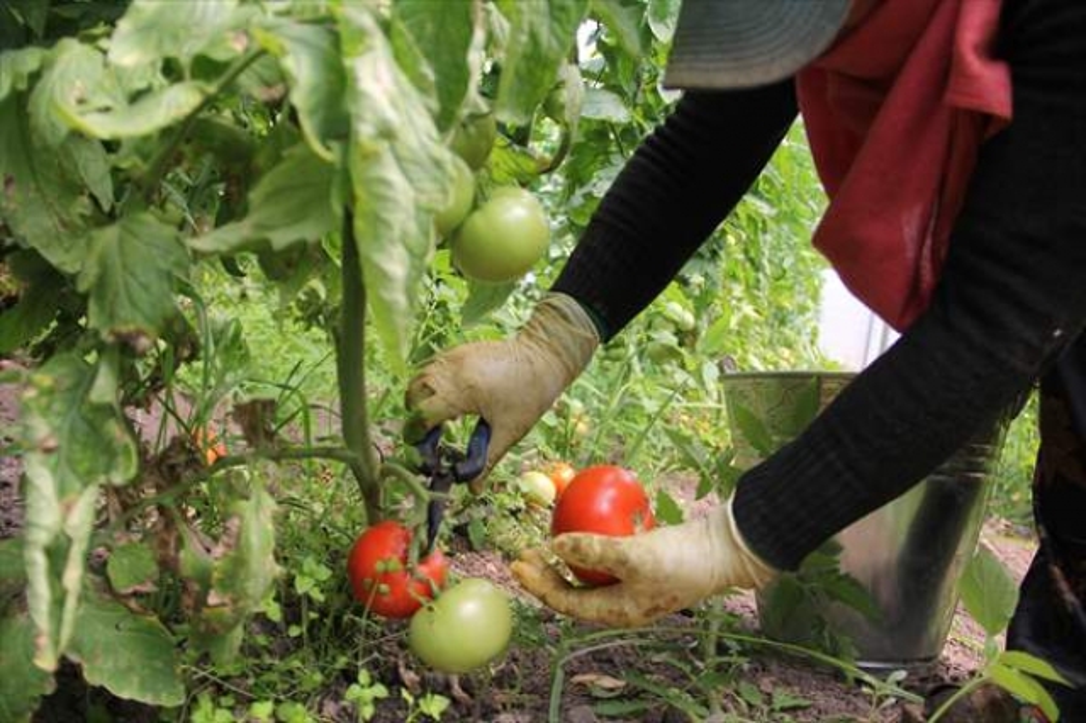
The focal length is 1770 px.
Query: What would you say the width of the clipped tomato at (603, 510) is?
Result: Around 7.1 cm
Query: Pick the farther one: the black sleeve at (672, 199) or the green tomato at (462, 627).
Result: The black sleeve
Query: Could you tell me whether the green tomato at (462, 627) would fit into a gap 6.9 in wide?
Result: Yes
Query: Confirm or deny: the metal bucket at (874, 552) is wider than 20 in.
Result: No
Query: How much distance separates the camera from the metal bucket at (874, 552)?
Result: Around 158.6 cm
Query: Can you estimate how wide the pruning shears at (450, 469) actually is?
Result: Around 5.2 cm
